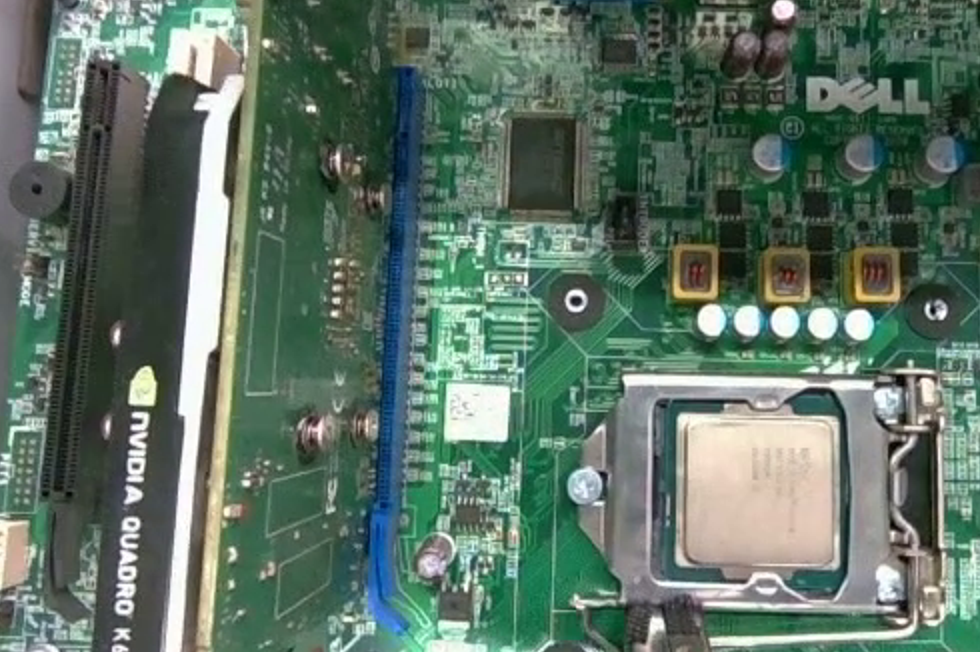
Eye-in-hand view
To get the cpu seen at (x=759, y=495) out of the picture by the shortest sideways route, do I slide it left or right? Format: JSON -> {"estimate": "right"}
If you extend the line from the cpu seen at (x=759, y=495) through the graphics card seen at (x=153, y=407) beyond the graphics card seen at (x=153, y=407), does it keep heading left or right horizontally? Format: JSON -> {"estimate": "left"}
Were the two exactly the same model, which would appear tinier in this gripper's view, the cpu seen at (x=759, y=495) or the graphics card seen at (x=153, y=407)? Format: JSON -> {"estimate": "the cpu"}
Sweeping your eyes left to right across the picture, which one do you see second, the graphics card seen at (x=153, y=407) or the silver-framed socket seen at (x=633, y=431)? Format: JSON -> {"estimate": "the silver-framed socket"}
